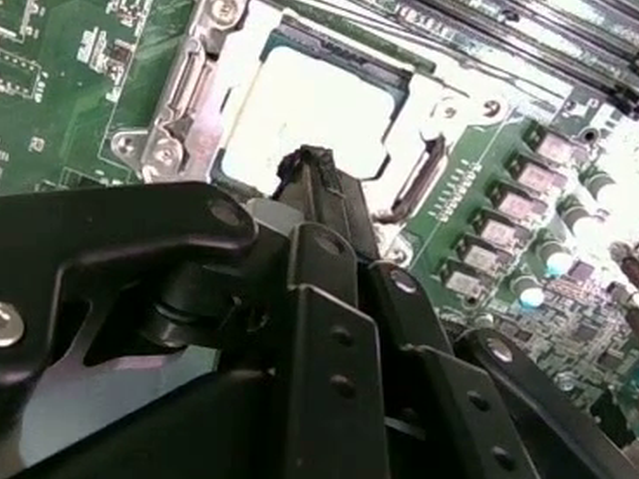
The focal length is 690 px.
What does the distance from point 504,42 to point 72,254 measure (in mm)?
149

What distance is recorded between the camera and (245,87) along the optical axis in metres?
0.194

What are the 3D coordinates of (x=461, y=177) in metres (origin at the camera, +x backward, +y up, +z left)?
(-0.219, 0.019, -0.044)

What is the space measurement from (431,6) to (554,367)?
0.464ft

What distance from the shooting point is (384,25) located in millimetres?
183

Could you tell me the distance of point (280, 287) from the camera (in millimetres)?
110

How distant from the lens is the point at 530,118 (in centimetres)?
21.0

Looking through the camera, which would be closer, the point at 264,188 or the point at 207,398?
the point at 207,398

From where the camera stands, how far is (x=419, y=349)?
106 millimetres

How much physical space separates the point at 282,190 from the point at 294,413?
96 millimetres

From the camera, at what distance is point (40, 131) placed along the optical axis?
0.206m

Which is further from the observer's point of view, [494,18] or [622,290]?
[622,290]

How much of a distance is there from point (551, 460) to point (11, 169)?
0.584 feet

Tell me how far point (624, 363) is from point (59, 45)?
8.74 inches

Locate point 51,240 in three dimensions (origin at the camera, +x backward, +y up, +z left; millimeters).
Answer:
(-87, 0, 35)

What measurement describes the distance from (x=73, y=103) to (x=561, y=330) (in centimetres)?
18.2

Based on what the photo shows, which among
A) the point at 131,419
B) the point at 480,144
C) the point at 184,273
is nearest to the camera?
the point at 131,419

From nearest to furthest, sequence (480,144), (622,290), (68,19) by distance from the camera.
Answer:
1. (68,19)
2. (480,144)
3. (622,290)

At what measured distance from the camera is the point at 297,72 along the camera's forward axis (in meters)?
0.191

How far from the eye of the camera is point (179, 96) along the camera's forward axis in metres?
0.196

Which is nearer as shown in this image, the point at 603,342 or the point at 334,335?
the point at 334,335

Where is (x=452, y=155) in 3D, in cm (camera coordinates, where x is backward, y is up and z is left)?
(-21.5, 2.6, -4.0)

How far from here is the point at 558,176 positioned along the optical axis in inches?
8.57
